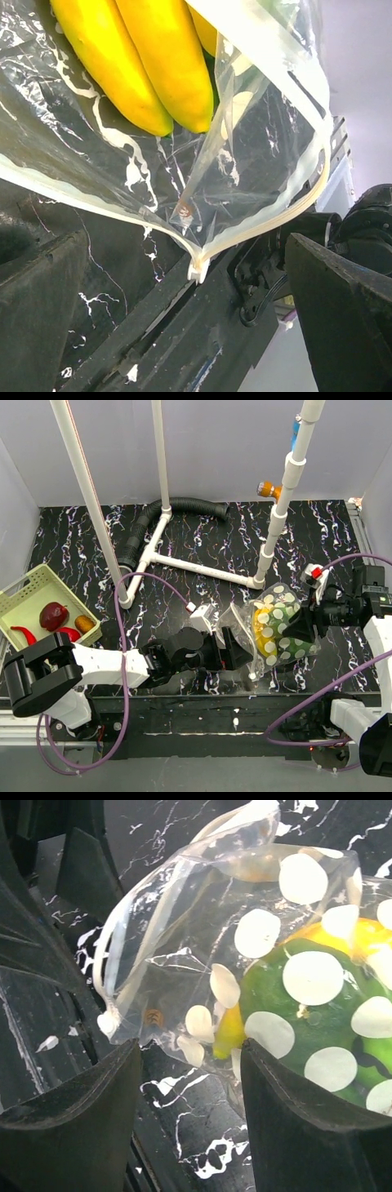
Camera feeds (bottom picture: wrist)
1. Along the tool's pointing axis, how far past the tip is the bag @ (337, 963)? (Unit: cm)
4.6cm along the approach axis.
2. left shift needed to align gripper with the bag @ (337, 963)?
No.
